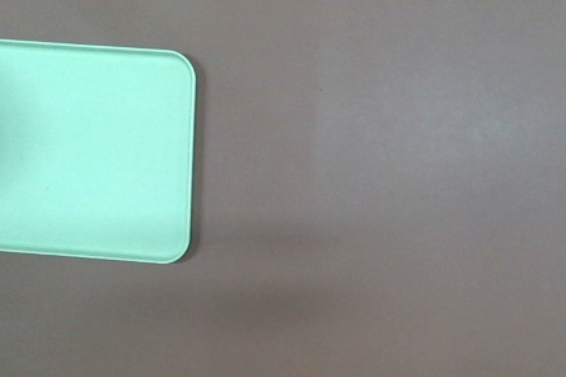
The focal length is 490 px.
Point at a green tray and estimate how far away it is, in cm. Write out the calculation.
Position in the image: (69, 136)
Edge pixels: (59, 254), (73, 44)
Size in the image = sqrt((73 - 59)**2 + (254 - 44)**2) = 210 px
Physical size ~ 26.7 cm
Depth = focal length * physical size / size in the image = 490 * 26.7 / 210 = 62.3 cm
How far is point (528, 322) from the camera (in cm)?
63.1
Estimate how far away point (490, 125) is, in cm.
60.6
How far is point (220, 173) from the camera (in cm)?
62.4
